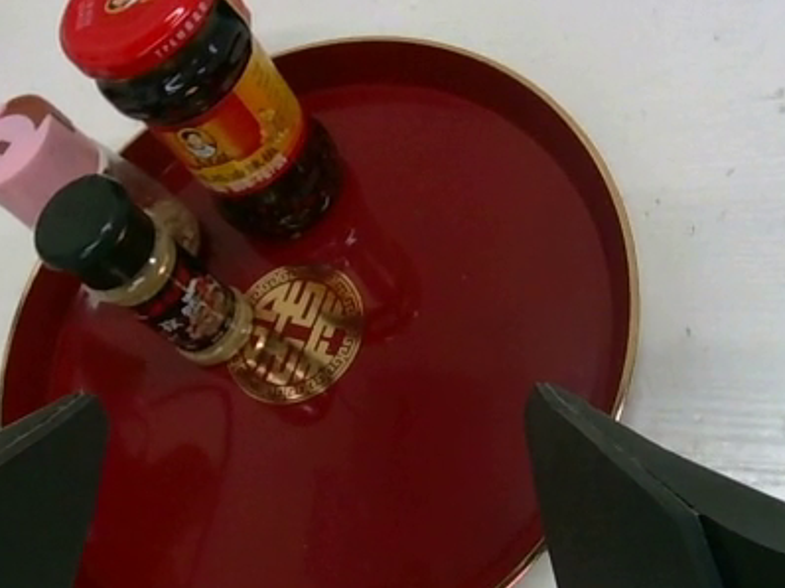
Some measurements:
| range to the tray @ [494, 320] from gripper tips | 18.7 centimeters. |
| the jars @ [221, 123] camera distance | 30.6 centimeters. |
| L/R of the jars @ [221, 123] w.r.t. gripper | Left. |
